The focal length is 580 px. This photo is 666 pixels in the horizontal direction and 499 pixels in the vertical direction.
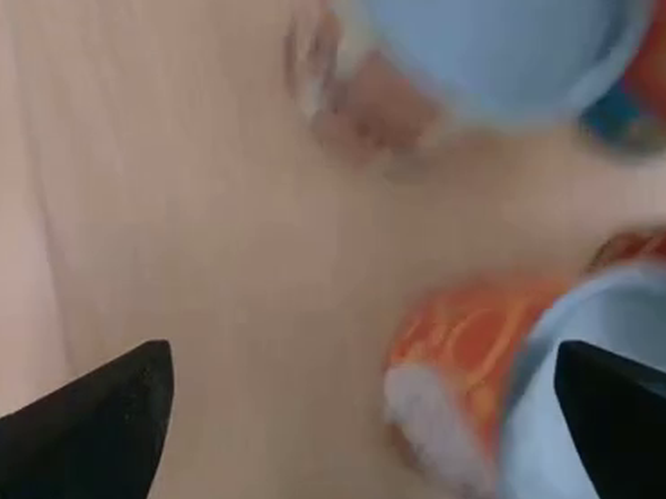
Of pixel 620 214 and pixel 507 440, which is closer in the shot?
pixel 507 440

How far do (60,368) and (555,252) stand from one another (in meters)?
0.16

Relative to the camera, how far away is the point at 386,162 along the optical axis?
16.5 centimetres

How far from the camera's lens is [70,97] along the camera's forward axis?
14.3cm

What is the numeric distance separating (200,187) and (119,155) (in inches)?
0.84

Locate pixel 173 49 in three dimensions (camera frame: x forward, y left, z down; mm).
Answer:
(150, 41, -51)

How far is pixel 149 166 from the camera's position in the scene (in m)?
0.15

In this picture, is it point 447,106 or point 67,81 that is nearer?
point 447,106

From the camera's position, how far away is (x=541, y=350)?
0.377ft

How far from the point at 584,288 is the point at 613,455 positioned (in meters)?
0.04

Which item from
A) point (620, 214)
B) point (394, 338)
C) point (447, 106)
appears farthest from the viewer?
point (620, 214)

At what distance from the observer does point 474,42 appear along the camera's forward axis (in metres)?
0.11

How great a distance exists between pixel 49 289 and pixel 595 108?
175 mm

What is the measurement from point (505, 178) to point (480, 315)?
0.06 meters

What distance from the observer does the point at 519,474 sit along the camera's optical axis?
0.370 feet

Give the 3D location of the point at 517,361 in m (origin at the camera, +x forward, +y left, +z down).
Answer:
(0.115, -0.036, 0.022)

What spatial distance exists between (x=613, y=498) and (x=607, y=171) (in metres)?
0.12

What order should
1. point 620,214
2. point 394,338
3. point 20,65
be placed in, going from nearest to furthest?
point 20,65, point 394,338, point 620,214

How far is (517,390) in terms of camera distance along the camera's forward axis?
114mm

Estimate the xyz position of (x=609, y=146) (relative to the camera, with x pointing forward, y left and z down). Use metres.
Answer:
(0.185, -0.086, -0.032)

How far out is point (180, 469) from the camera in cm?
14.7

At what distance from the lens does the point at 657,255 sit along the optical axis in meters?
0.17

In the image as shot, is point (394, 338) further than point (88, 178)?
Yes
